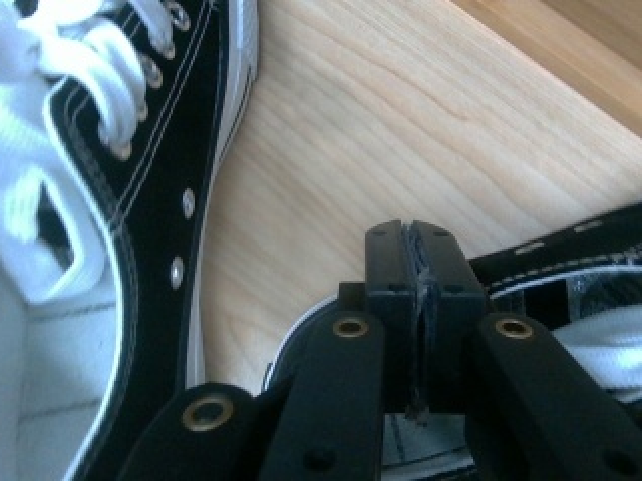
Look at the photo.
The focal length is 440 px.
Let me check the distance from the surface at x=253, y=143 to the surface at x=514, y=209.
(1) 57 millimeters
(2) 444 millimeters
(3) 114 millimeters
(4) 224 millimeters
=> 3
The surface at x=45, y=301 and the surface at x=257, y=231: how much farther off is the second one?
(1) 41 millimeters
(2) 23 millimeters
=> 1
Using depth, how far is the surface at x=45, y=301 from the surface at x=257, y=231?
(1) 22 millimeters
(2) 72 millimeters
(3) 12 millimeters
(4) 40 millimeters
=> 2
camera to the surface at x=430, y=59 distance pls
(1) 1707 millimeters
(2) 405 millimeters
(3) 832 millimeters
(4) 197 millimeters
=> 4
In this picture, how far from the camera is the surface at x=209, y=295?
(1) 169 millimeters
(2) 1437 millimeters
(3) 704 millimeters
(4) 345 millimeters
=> 1
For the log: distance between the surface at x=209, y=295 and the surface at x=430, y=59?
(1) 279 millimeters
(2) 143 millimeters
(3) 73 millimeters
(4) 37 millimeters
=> 2
